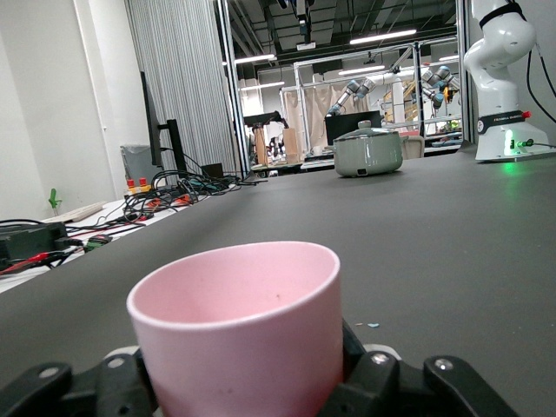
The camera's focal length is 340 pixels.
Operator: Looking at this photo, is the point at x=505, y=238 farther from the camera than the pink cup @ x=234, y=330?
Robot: yes
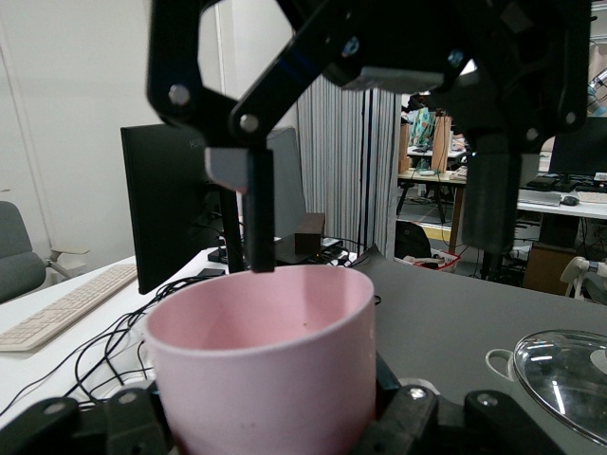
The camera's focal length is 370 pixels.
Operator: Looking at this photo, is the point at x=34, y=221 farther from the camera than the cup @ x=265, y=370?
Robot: yes
